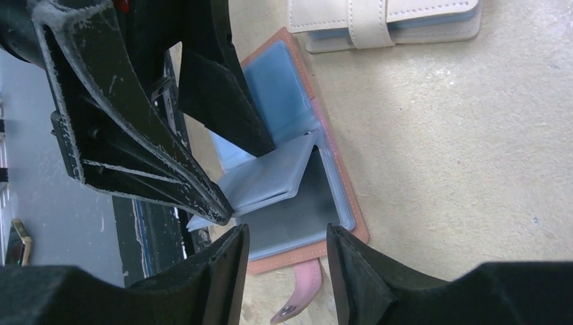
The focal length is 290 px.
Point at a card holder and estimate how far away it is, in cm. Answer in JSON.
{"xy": [344, 24], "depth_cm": 16.5}
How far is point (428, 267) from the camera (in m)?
0.16
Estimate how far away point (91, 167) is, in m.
0.15
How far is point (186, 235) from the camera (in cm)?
28.2
